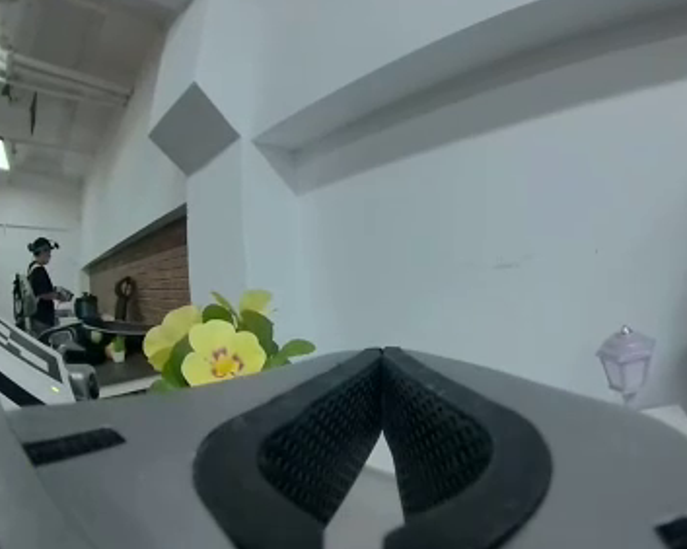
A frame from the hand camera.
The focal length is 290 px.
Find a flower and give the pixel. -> (218, 345)
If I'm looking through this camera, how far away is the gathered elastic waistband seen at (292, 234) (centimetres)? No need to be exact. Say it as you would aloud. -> gathered elastic waistband not found
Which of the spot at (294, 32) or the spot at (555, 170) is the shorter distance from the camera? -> the spot at (555, 170)
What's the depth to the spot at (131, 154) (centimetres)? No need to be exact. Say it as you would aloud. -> one hundred eighty-nine centimetres
